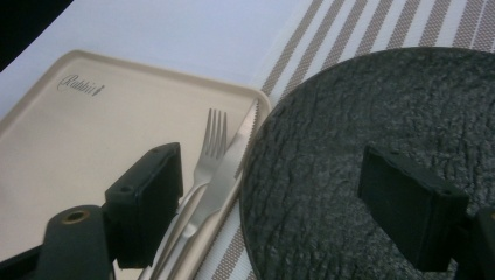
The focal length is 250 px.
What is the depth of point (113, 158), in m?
0.261
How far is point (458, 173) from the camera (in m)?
0.151
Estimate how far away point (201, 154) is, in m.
0.225
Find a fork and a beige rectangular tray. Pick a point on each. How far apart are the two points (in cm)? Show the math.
Fork: pixel (214, 148), depth: about 22.4 cm
Beige rectangular tray: pixel (107, 107), depth: about 30.3 cm
Offset in the image plane: about 14.6 cm
Depth offset = 30.3 - 22.4 = 7.9 cm
Straight-line distance = sqrt(offset in the image plane^2 + depth offset^2) = sqrt(14.6^2 + 7.9^2) = 16.6 cm
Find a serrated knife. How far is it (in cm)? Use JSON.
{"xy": [218, 188], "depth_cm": 20.0}
